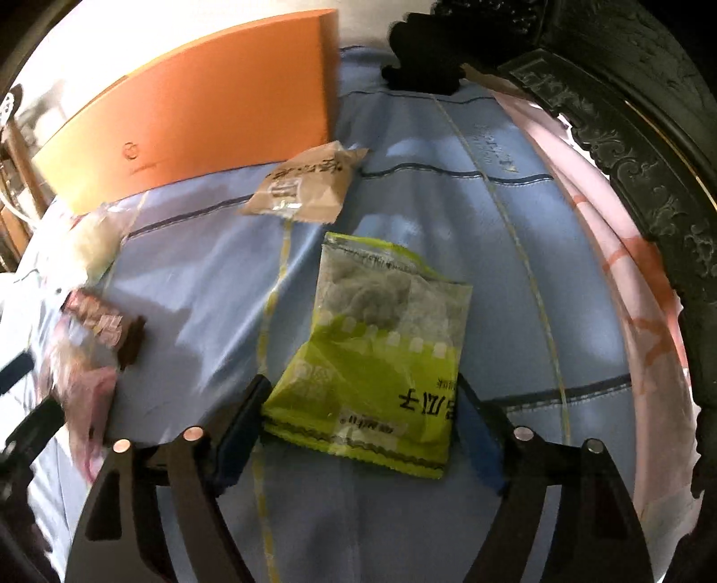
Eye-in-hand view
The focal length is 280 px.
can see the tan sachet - Yes.
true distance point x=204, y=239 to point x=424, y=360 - 15.4 cm.
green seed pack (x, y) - x=376, y=350
